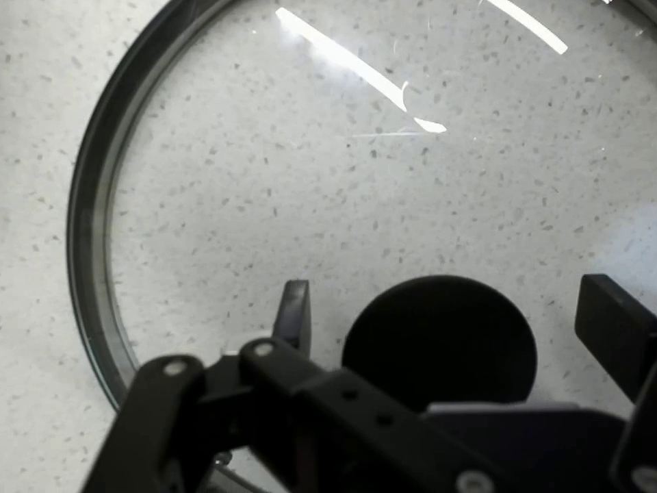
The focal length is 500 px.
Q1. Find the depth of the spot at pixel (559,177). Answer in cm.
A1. It's roughly 19.3cm from the lens.

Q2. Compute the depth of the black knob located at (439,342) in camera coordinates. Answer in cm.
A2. Its depth is about 14.8cm.

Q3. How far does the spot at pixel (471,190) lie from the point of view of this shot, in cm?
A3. Maybe 19.7cm.

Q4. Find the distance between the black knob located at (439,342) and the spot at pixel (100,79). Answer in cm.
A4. ~15.8cm

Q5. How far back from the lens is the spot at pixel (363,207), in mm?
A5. The depth is 202mm.

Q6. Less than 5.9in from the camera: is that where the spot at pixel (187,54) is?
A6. no

